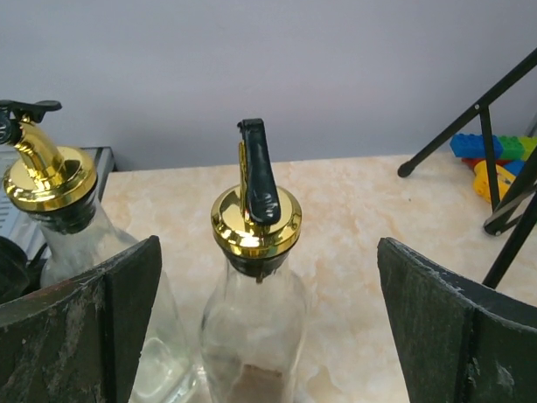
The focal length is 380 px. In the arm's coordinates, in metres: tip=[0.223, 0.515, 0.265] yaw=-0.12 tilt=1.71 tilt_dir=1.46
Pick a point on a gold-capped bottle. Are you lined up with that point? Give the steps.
Gold-capped bottle: at (51, 176)
Spot straight below the gripper: (269, 247)
Offset right in the picture ≈ -0.090 m
Offset up in the picture ≈ 0.021 m
Picture right, in the arm's axes = (cos(yaw), sin(yaw)) = (cos(-0.12), sin(-0.12)) = (0.993, -0.120)
Picture up, in the arm's axes = (-sin(yaw), cos(yaw)) = (0.120, 0.993)
Move = offset right * picture right + offset up * picture up = -0.090 * (0.993, -0.120) + 0.021 * (0.120, 0.993) = (-0.087, 0.032) m
New position = tip + move = (0.223, 0.515) + (-0.087, 0.032) = (0.136, 0.547) m
Distance to move = sqrt((-0.087)^2 + 0.032^2) = 0.093 m
Lined up (within 0.02 m)? 0.093 >= 0.02, so no
